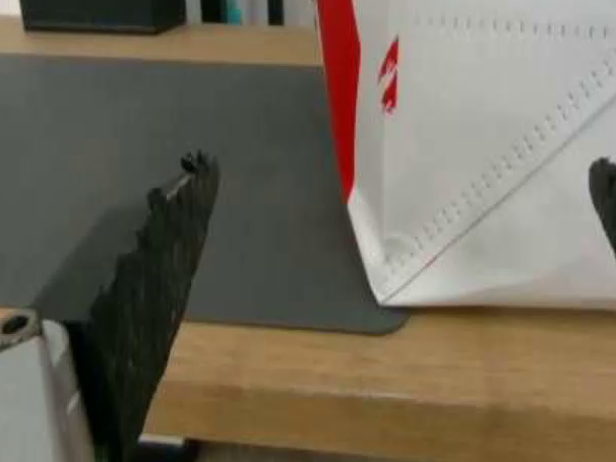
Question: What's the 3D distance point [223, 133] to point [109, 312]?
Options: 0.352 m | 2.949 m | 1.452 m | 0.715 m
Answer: 0.352 m

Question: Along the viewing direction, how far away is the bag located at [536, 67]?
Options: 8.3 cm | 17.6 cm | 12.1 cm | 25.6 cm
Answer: 17.6 cm

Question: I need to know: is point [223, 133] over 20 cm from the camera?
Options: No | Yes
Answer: Yes

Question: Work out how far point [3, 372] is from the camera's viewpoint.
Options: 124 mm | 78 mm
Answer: 78 mm

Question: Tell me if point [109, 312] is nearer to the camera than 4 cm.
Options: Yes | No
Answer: No

